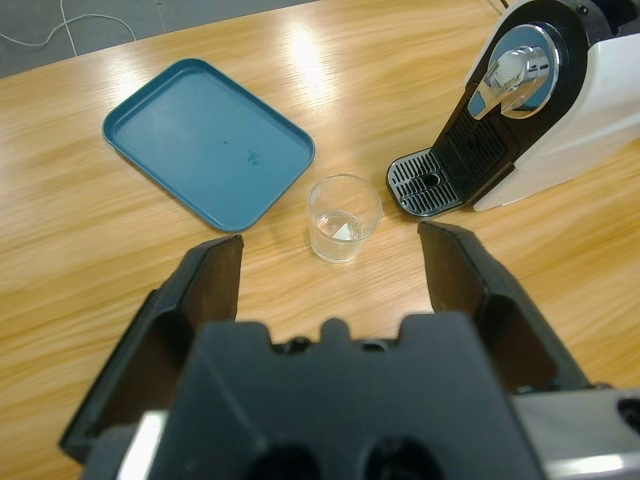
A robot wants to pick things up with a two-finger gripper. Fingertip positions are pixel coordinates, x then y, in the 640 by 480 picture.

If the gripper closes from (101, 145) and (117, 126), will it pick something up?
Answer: No

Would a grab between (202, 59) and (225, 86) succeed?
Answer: No

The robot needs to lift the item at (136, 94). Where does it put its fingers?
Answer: [[154, 192], [170, 177]]

